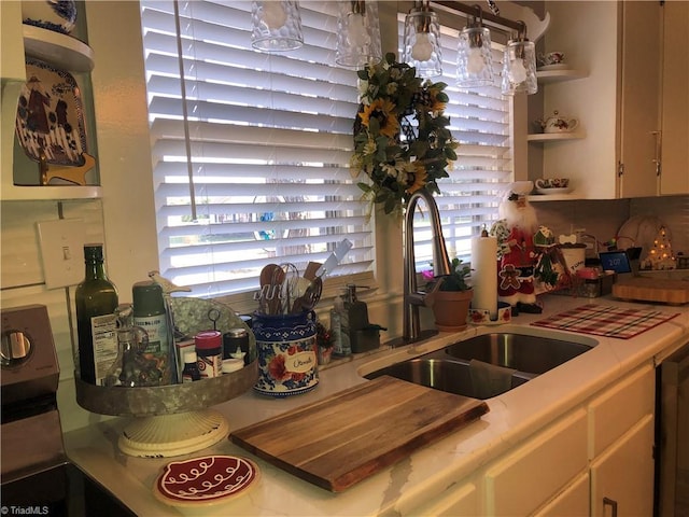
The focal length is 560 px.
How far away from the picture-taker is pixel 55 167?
1036 mm

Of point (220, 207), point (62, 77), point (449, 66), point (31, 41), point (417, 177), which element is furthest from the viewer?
point (449, 66)

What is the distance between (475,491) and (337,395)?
1.13 ft

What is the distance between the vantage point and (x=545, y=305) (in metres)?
2.23

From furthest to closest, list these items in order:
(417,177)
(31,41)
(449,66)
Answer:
1. (449,66)
2. (417,177)
3. (31,41)

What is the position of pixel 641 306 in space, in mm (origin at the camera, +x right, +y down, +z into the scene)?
(1144, 185, 2156)

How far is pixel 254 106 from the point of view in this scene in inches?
57.1

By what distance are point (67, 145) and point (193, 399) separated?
1.76 ft

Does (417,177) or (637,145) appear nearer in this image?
(417,177)

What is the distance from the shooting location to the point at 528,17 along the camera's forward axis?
2318 mm

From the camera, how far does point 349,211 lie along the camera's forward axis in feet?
5.65

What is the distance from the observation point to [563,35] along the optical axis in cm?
241

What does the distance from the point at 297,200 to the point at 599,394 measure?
93 cm

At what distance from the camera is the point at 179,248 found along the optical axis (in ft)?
4.36

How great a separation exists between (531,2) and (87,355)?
2.31m

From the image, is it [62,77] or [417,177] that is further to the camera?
[417,177]

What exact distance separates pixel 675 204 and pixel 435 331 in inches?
77.7

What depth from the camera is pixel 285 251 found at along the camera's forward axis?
155cm

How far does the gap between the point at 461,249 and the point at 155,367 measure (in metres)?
1.47

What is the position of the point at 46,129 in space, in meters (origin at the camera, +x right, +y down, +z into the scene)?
(-0.54, -0.24, 1.02)

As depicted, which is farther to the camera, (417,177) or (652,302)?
(652,302)

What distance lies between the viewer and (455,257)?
1953 mm

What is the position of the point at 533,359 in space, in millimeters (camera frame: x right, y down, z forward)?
(620, 331, 1835)
